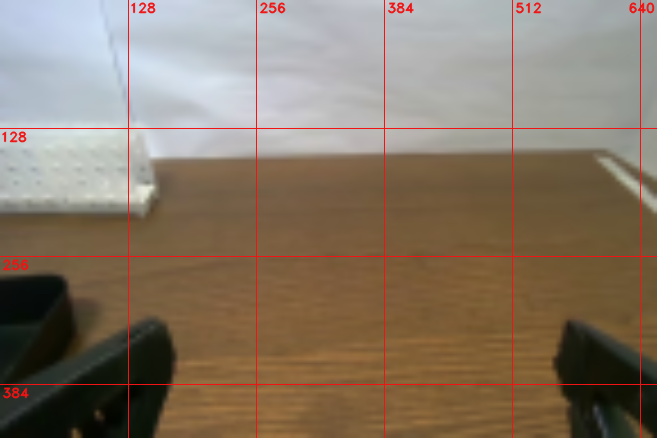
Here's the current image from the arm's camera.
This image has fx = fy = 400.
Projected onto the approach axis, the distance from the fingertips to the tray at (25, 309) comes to 0.133m.
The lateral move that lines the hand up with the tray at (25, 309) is 0.273m left.
